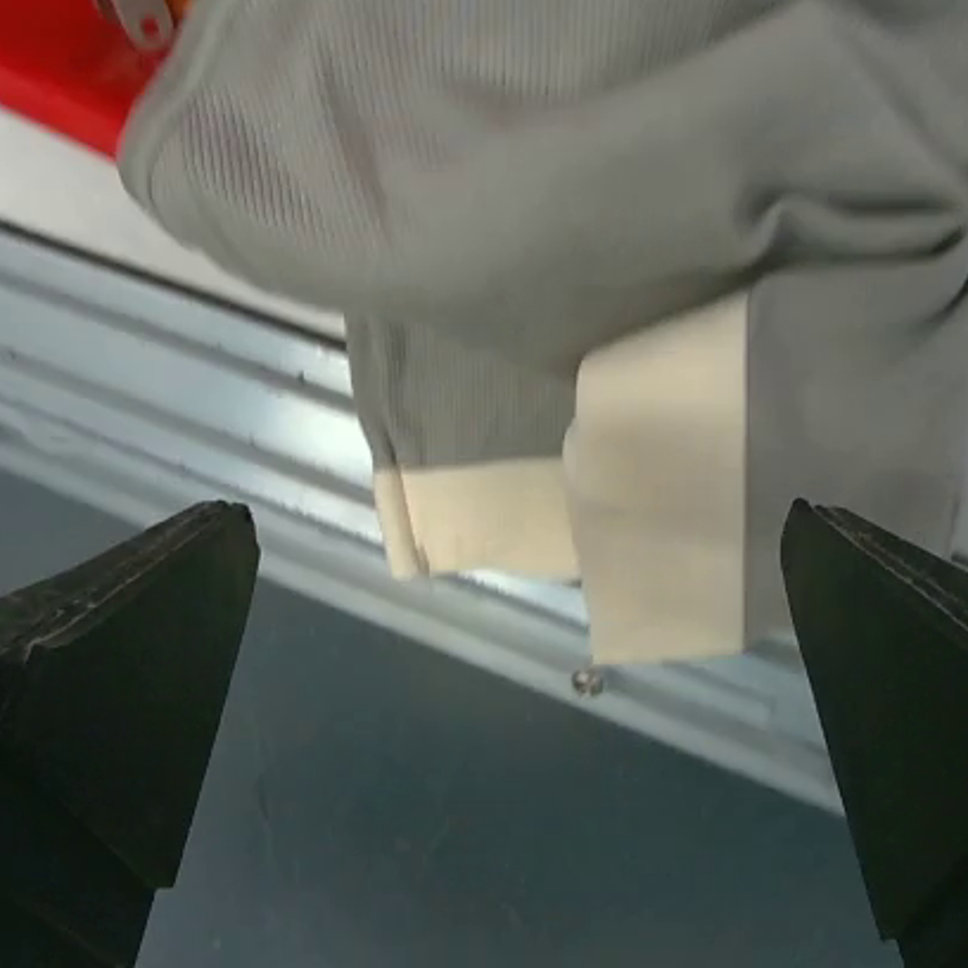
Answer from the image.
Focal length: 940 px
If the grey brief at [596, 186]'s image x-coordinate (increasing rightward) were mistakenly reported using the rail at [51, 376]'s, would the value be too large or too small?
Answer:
Too small.
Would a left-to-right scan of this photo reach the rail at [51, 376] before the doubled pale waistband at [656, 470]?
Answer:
Yes.
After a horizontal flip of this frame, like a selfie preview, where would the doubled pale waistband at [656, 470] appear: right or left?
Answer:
Left.
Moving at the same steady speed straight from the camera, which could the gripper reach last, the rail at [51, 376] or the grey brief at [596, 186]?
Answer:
The rail.
